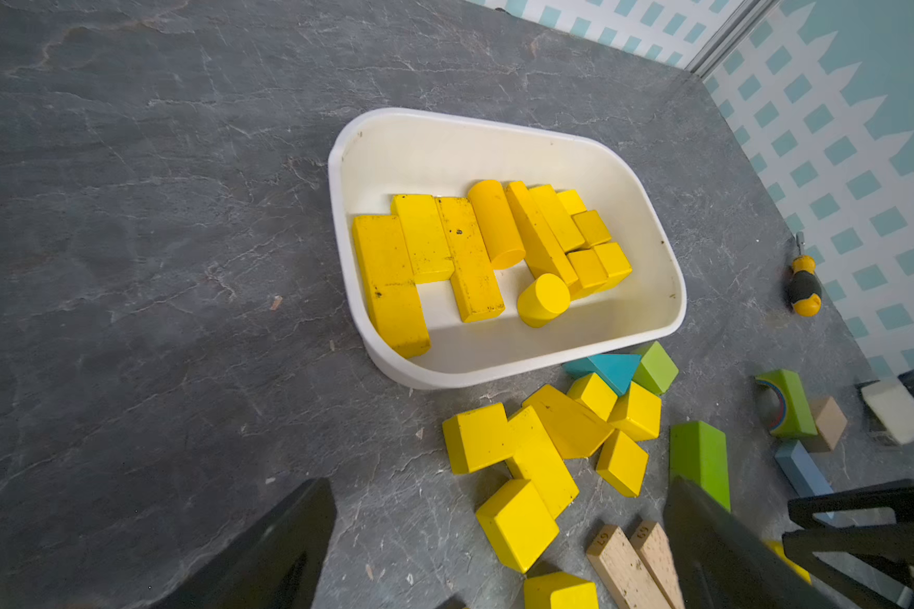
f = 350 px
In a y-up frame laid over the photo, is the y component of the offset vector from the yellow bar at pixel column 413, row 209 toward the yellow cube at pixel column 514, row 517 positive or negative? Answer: Negative.
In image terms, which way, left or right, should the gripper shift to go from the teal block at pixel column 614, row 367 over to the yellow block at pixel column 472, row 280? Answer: Left.
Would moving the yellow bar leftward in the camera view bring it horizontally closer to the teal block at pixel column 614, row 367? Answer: No.
